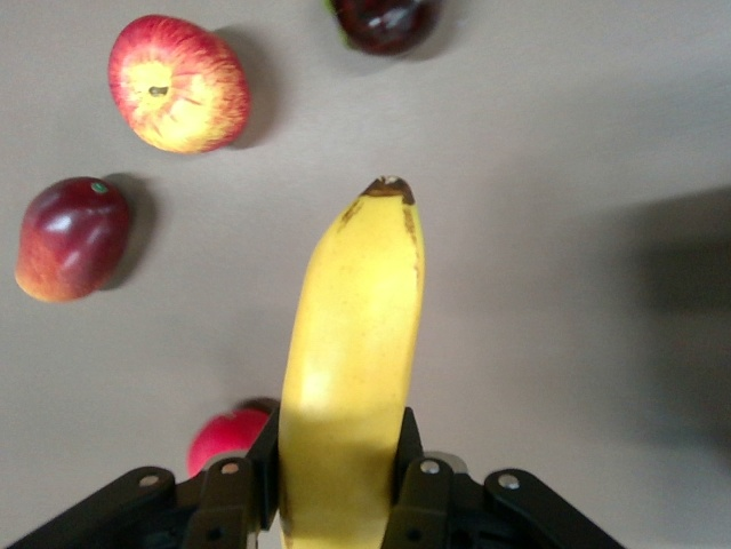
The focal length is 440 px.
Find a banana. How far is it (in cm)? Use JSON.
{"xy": [359, 311], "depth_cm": 12.1}
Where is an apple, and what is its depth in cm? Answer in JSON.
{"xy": [178, 86], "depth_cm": 23.5}
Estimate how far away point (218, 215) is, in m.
0.326
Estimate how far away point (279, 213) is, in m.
0.314
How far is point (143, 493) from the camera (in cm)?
10.4
